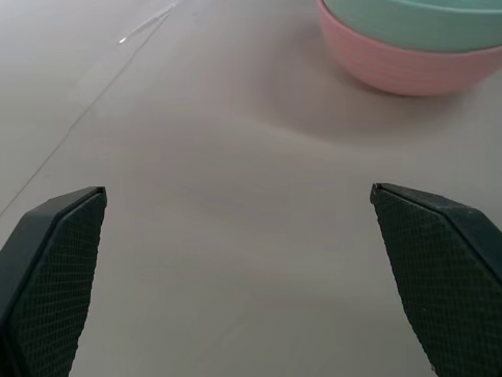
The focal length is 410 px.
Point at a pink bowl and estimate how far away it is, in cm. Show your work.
Position in the image: (395, 70)
Opposite edges: (323, 33), (499, 68)
Apparent span = √((499 - 323)² + (68 - 33)²) = 179 px
Real span ≈ 10.3 cm
Depth = focal length × real span / apparent span = 410 × 10.3 / 179 = 23.6 cm
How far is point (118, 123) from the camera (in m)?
0.292
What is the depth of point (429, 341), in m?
0.077
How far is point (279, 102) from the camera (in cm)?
28.5
